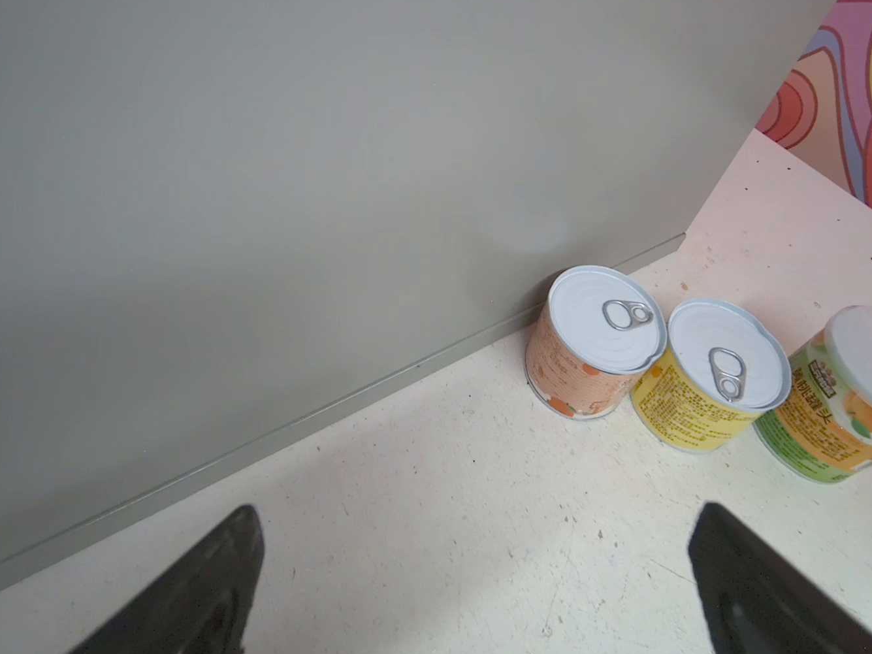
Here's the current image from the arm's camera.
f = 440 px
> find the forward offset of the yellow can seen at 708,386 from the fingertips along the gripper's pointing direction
13.8 cm.
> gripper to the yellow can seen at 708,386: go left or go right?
Right.
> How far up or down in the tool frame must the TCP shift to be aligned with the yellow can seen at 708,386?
7.5 cm down.
